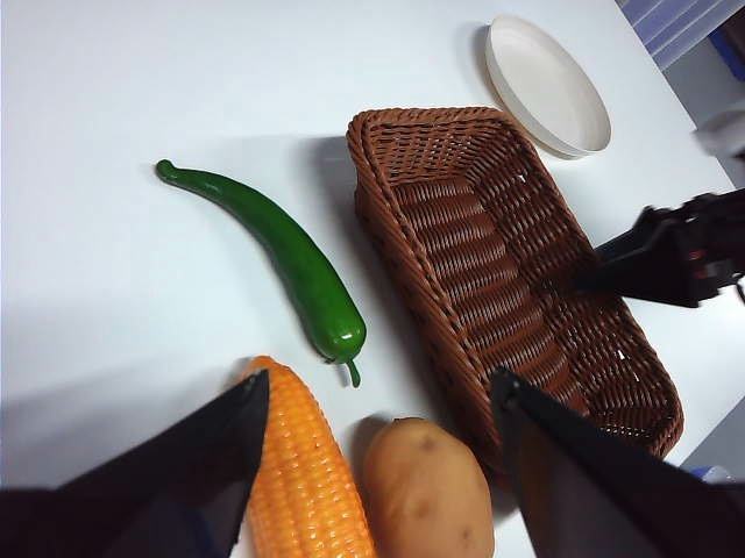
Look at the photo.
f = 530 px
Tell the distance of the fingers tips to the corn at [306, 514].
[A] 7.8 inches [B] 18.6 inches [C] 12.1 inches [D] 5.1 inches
D
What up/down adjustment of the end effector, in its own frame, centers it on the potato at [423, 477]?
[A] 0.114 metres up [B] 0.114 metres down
B
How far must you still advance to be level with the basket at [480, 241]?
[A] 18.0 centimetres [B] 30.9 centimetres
B
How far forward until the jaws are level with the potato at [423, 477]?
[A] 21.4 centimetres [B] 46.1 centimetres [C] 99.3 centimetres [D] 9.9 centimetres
D
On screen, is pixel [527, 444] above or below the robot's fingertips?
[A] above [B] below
B
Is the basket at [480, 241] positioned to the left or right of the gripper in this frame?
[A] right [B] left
A
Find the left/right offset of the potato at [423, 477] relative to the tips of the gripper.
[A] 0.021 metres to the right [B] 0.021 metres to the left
A
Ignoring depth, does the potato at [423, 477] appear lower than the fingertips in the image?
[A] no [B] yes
B
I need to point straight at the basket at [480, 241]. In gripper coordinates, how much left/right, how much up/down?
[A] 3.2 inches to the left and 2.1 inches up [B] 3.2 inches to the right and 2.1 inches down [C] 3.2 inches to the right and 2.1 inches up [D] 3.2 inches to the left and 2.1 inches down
B
